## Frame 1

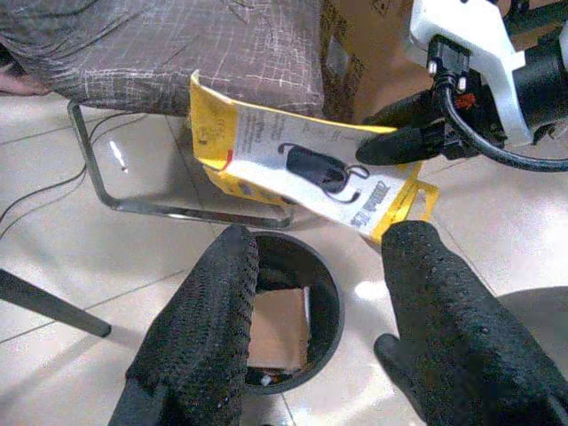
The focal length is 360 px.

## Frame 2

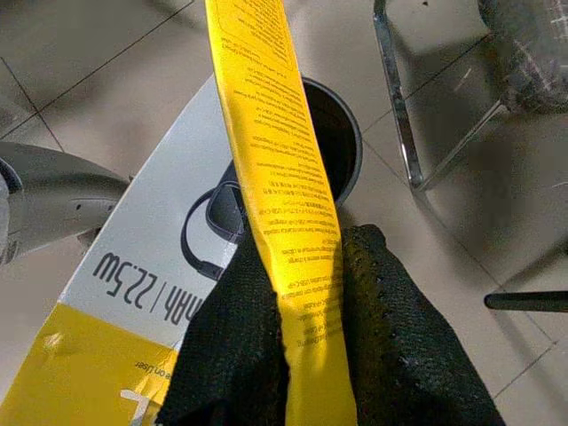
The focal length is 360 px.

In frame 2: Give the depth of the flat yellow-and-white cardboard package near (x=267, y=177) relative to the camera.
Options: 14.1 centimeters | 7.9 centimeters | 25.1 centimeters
7.9 centimeters
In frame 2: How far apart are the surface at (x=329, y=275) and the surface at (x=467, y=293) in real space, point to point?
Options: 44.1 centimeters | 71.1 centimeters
71.1 centimeters
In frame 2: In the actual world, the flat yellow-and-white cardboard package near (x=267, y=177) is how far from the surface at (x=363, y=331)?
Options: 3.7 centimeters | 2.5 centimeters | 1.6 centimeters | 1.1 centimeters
3.7 centimeters
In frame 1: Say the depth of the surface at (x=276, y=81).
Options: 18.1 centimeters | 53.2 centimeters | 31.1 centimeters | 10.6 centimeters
53.2 centimeters
